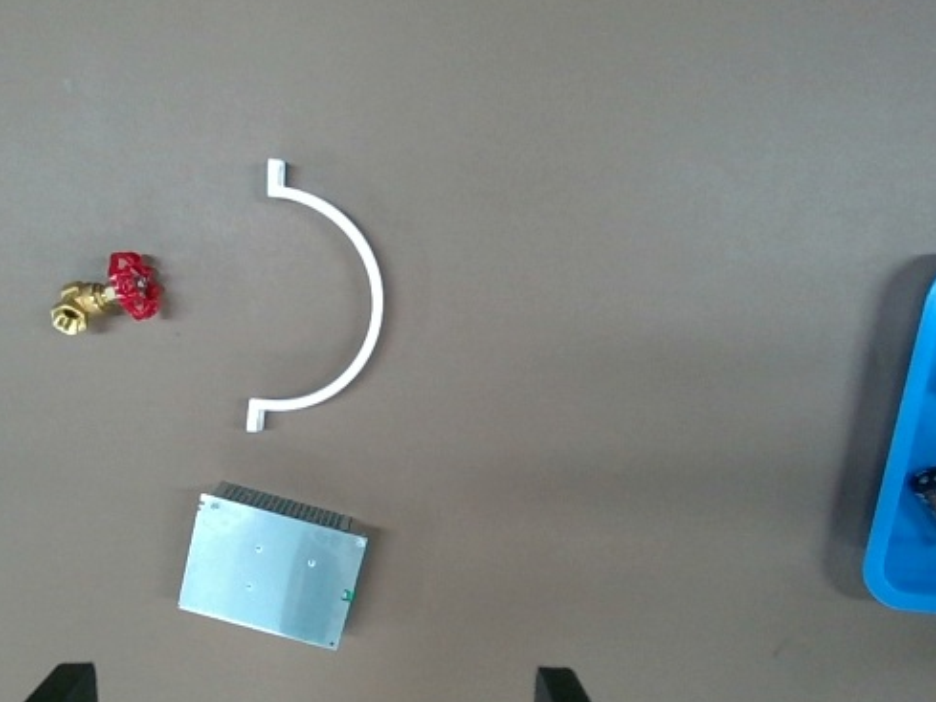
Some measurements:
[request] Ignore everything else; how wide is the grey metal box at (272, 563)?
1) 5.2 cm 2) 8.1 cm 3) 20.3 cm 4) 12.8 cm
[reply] 4)
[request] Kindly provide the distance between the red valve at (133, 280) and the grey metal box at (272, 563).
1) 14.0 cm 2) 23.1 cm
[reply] 2)
